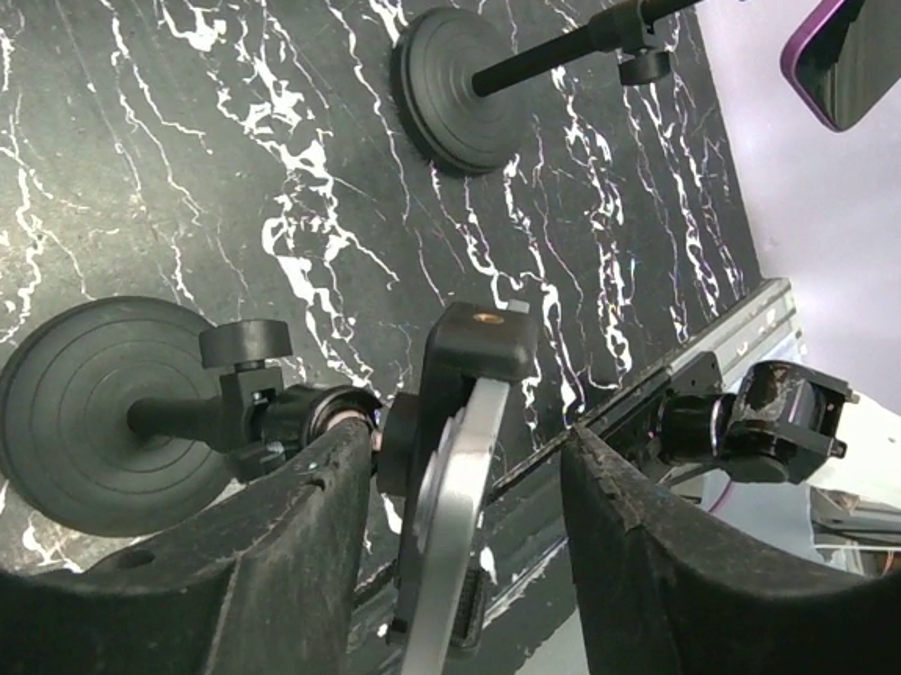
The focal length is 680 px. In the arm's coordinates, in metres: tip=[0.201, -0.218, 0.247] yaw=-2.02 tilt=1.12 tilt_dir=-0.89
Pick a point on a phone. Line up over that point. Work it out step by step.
Phone: at (884, 14)
Where the gripper would land: (412, 431)
Gap right in the image: about 0.189 m
Gap up in the image: about 0.160 m
Image right, in the arm's axes = (cos(yaw), sin(yaw)) = (cos(-2.02), sin(-2.02)) = (-0.434, -0.901)
Image up, in the arm's axes = (-sin(yaw), cos(yaw)) = (0.901, -0.434)
Move = gap right * image right + gap up * image up = 0.189 * (-0.434, -0.901) + 0.160 * (0.901, -0.434) = (0.062, -0.240) m
Goal = tip + move = (0.201, -0.218) + (0.062, -0.240) = (0.263, -0.458) m
Length of the move = sqrt(0.062^2 + (-0.240)^2) = 0.248 m
Lined up before the move (within 0.02 m)? 0.248 >= 0.02, so no
